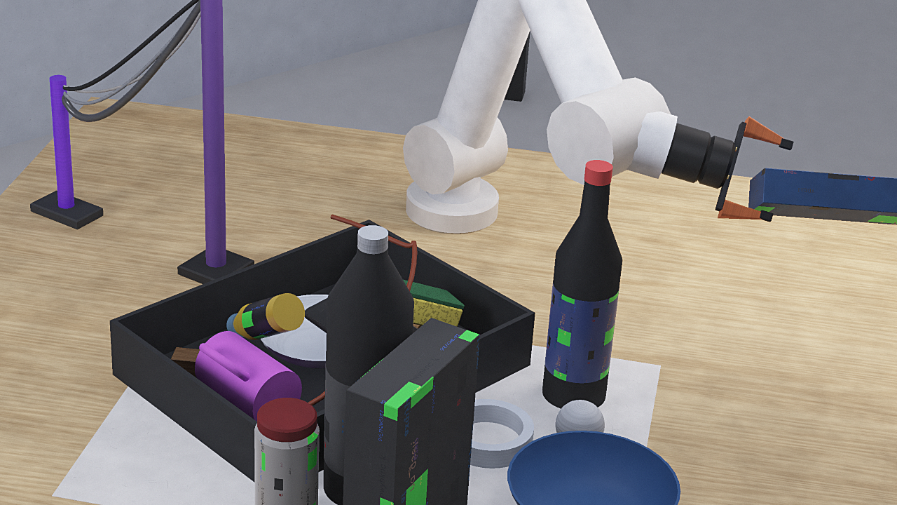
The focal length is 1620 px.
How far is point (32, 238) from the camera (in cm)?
218.1
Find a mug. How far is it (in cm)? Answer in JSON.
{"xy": [244, 373], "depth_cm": 179.0}
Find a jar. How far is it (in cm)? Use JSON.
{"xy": [286, 453], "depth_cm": 157.6}
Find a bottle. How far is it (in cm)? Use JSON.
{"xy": [268, 317], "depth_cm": 185.1}
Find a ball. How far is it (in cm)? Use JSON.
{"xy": [579, 417], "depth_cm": 179.5}
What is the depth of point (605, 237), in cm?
180.2
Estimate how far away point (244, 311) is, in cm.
189.8
